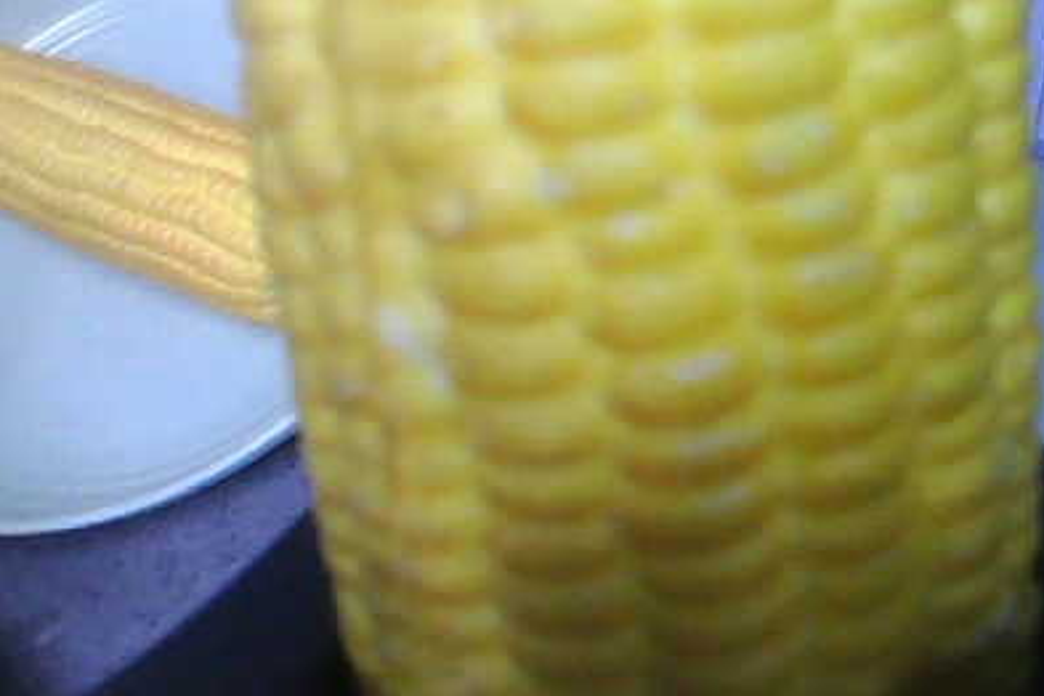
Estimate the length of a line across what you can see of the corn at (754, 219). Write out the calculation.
Real size ≈ 4.6 cm
Opposite edges: (267, 238), (1031, 209)
Apparent size = √((1031 - 267)² + (238 - 209)²) = 765 px
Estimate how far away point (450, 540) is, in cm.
7.3
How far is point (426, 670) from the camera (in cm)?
7.7
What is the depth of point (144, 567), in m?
0.327
